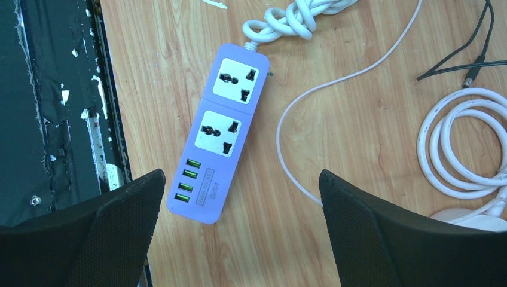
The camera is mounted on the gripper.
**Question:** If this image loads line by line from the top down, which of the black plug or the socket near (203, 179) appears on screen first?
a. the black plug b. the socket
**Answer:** a. the black plug

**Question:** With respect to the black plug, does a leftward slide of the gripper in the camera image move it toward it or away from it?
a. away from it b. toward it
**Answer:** a. away from it

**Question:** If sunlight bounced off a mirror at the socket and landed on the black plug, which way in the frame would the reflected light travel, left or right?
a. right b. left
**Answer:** a. right

